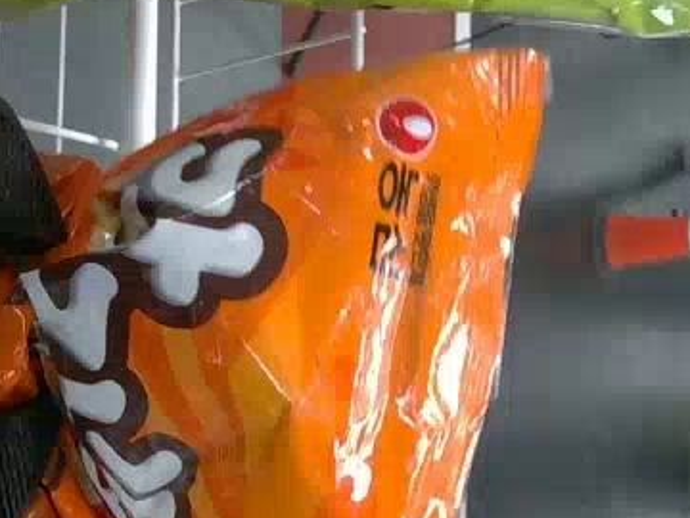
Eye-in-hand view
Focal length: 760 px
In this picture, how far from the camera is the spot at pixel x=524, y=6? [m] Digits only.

0.187

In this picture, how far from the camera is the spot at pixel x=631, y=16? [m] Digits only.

0.192

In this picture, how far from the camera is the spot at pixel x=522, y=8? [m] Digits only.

0.187

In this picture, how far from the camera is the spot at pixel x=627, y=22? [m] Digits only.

0.191

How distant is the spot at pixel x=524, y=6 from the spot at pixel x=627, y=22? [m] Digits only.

0.027

